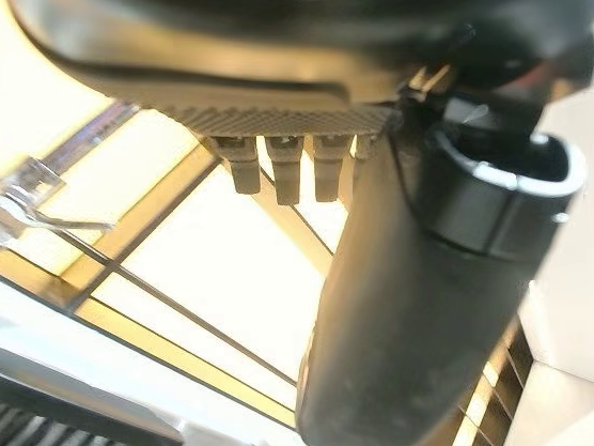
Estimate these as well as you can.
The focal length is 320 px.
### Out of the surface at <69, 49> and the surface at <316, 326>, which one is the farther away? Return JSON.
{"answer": "surface at <316, 326>"}

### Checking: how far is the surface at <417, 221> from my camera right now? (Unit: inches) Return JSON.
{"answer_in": 2.0}

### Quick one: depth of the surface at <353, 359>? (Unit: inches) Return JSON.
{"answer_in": 2.8}

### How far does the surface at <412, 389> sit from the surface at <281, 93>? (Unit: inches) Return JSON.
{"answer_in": 2.6}

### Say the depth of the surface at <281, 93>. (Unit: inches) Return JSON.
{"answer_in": 2.3}

